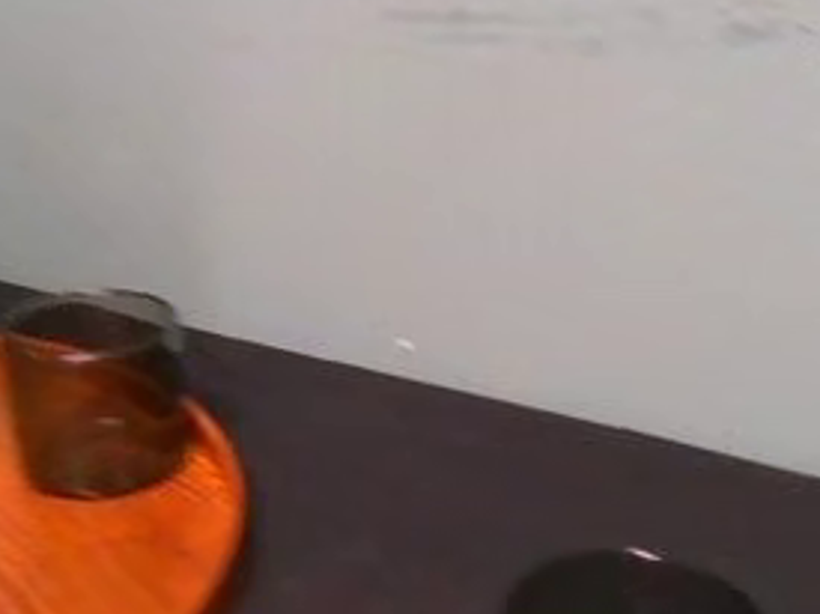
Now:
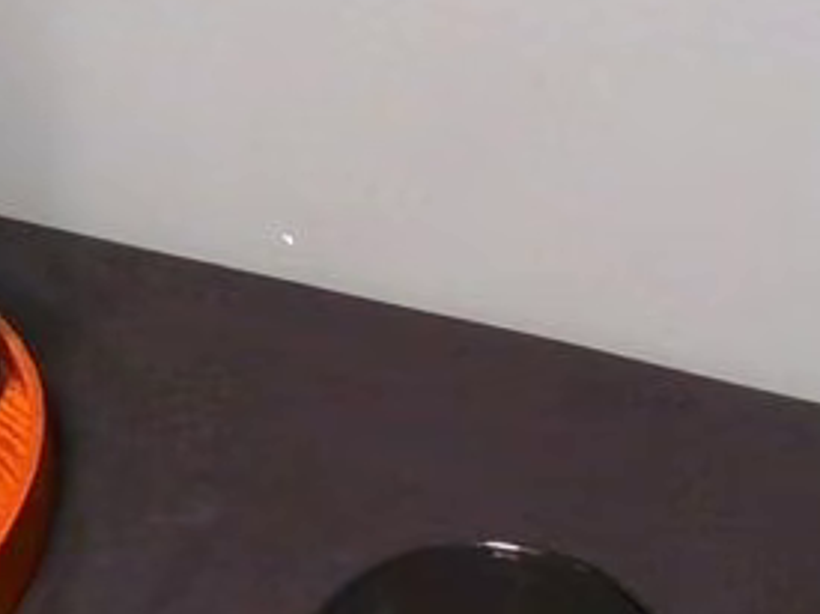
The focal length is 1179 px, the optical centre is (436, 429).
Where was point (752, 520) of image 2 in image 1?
[800, 568]
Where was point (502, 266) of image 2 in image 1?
[590, 368]
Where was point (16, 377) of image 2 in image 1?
[203, 444]
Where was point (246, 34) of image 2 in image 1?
[386, 178]
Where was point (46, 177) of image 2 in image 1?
[200, 287]
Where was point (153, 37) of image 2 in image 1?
[307, 177]
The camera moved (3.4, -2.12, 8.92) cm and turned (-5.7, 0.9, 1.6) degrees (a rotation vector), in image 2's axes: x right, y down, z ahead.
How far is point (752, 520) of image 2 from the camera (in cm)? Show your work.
Same point in image 1: (800, 568)
Lens distortion: small
Without the rotation = (800, 568) rotated by (5.7, -0.9, -1.6) degrees = (780, 440)
Disparity in y = 440 - 520 = -80 px
Pixels from centre = 440 - 429 = 11 px
Depth = (focal length × move down - pixels from centre × move ahead) / disparity = (1179 × (-2.12) - 11 × 8.92) / (-80) = (-2499.48 - 98.12) / (-80) = -2597.6 / (-80) = 32.5 cm
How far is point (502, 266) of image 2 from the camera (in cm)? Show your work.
Same point in image 1: (590, 368)
Lens distortion: small
Without the rotation = (590, 368) rotated by (5.7, -0.9, -1.6) degrees = (569, 246)
Disparity in x = 569 - 502 = 67 px
Pixels from centre = 569 - 436 = 133 px
Depth = (focal length × move right - pixels from centre × move ahead) / disparity = (1179 × 3.4 - 133 × 8.92) / 67 = (4008.6 - 1186.36) / 67 = 2822.24 / 67 = 42.1 cm
